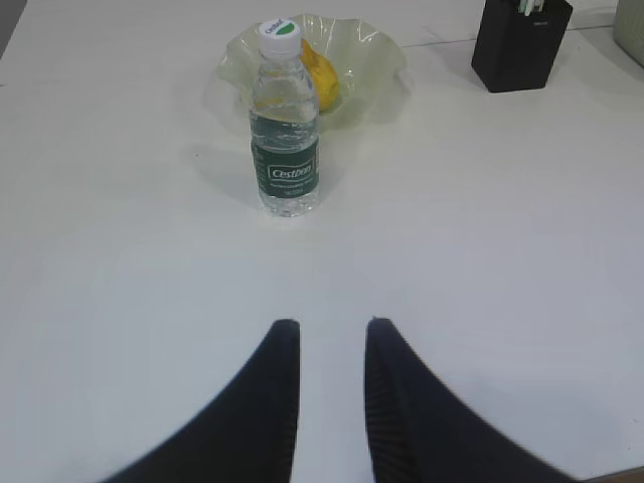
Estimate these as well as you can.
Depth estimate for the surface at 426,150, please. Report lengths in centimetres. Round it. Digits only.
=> 55
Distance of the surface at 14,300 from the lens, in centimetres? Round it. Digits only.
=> 42
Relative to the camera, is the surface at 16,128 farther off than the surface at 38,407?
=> Yes
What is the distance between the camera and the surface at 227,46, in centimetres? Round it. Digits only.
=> 60
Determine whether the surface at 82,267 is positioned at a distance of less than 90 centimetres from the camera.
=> Yes
